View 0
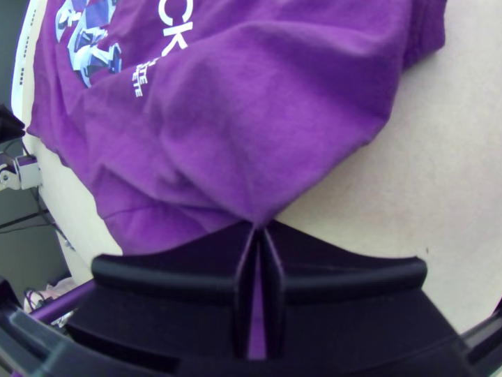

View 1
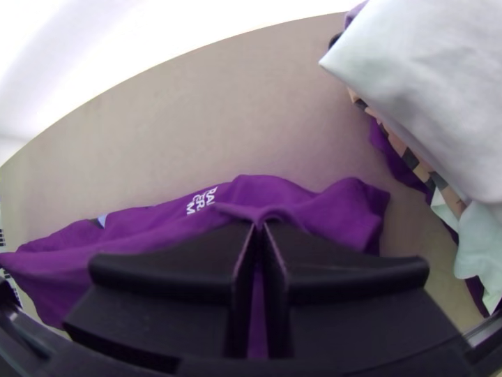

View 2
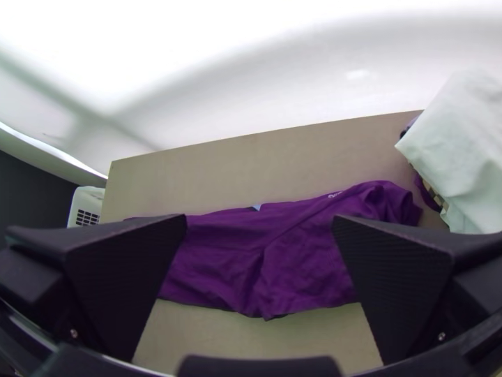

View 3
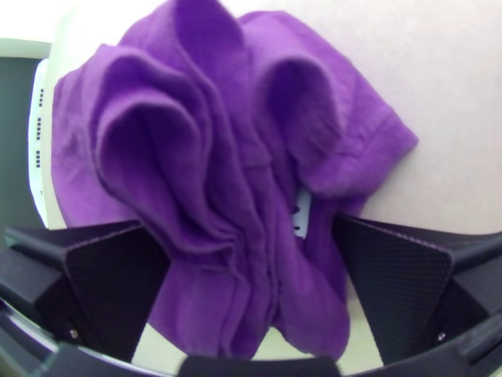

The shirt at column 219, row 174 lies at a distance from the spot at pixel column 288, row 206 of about 3cm.
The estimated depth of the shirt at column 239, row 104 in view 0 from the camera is 9cm.
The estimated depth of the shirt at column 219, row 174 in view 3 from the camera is 8cm.
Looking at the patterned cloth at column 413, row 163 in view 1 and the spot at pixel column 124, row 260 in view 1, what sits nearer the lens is the spot at pixel column 124, row 260 in view 1.
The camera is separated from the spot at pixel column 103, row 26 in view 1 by 24cm.
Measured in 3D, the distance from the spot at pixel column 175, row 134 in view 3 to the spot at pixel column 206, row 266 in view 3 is 5cm.
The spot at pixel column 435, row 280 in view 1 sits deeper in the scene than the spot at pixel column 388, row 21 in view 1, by 10cm.
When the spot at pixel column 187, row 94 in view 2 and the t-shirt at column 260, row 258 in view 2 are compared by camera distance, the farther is the spot at pixel column 187, row 94 in view 2.
